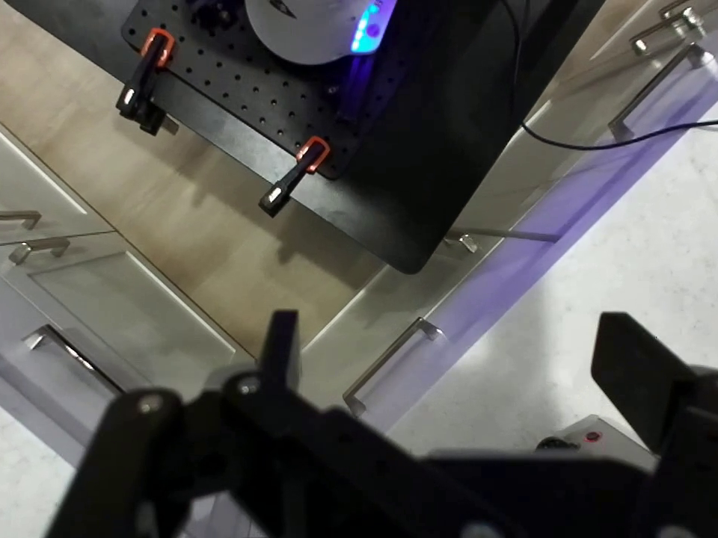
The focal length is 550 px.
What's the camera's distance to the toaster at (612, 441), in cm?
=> 46.7 centimetres or so.
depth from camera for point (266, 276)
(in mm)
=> That's 1430 millimetres.
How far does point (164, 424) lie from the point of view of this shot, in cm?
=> Close to 9.9 centimetres.
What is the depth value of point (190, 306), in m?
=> It's about 1.281 metres away.
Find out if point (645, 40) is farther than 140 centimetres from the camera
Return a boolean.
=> False
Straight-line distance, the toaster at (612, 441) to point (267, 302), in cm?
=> roughly 106.8 centimetres
